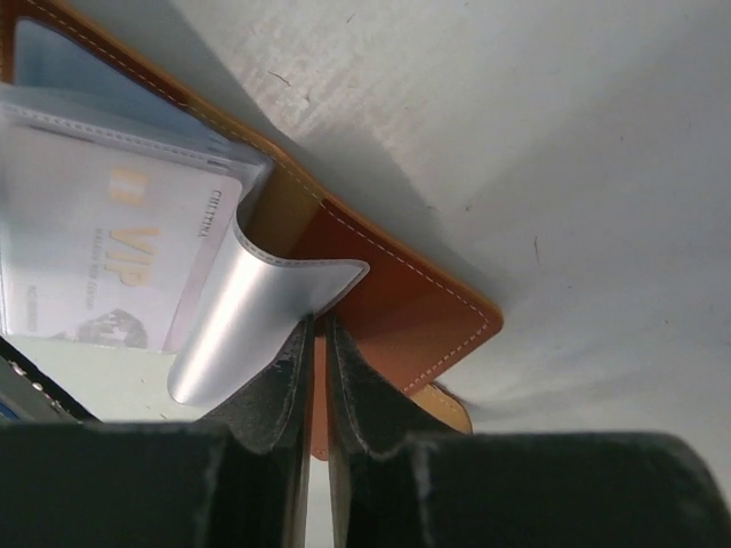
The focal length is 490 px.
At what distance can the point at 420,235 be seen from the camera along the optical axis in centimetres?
13.1

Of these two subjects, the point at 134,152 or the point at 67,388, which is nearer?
the point at 134,152

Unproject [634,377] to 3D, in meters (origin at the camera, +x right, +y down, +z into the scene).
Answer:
(0.071, 0.028, 0.137)

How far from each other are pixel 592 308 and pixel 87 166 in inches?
5.08

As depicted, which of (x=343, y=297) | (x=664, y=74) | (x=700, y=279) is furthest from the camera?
(x=343, y=297)

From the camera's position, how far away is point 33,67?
0.120 m

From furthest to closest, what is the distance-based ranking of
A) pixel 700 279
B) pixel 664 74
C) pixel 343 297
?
pixel 343 297 → pixel 700 279 → pixel 664 74

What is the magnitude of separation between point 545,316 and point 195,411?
16.3 cm

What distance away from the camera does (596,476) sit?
3.2 cm

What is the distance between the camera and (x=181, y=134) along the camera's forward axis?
121 mm

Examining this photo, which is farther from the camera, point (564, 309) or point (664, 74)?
point (564, 309)

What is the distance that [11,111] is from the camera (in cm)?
10.0

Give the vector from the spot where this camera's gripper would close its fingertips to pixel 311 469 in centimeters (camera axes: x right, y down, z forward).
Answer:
(-1.0, 7.1, 6.9)

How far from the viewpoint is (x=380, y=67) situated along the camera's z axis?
109mm

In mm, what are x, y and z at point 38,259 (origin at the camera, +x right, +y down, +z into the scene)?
(-92, -4, 130)

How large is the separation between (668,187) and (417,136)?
2.10 inches

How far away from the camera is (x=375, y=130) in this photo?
0.388 feet

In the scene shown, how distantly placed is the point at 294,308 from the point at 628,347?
0.089 metres

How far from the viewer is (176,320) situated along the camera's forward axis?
15.7 centimetres

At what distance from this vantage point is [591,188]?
11.2cm

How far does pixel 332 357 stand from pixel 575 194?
6.5cm

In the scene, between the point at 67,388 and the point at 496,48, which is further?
the point at 67,388

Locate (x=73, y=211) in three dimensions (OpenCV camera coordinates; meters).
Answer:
(-0.075, -0.016, 0.120)

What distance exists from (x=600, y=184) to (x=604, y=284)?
0.088 ft

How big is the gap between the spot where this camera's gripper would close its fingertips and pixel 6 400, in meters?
0.258

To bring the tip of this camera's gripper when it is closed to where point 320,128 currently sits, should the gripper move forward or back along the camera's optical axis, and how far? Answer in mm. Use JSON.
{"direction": "back", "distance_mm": 27}

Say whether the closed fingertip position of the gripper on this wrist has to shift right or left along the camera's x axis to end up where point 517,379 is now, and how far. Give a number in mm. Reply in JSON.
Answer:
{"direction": "right", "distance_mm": 59}
